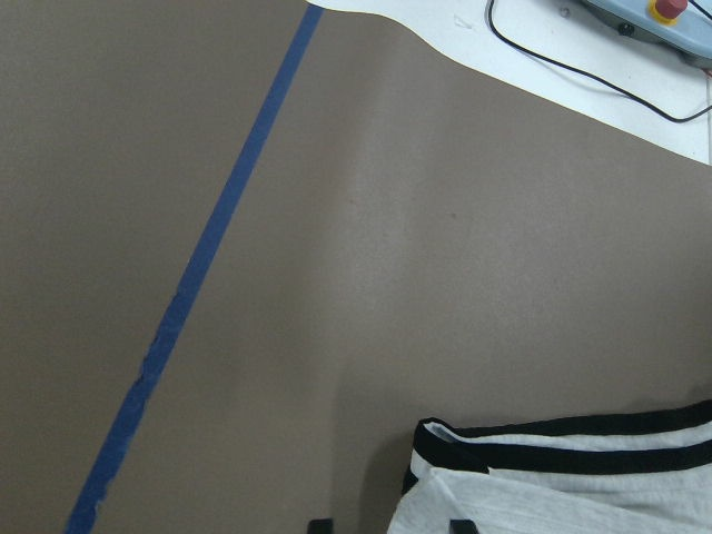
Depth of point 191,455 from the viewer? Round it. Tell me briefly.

Estimated at 22 centimeters.

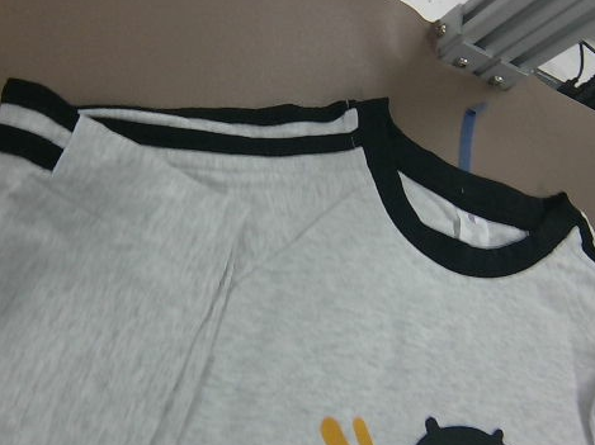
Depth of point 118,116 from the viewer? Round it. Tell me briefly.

Estimated at 28 centimeters.

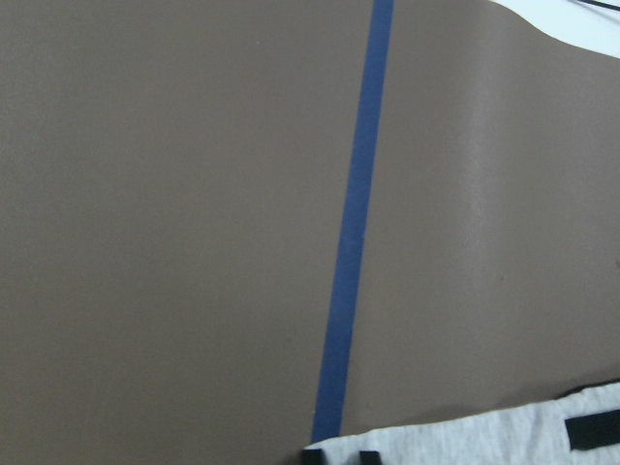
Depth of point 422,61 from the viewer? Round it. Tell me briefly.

Estimated at 22 centimeters.

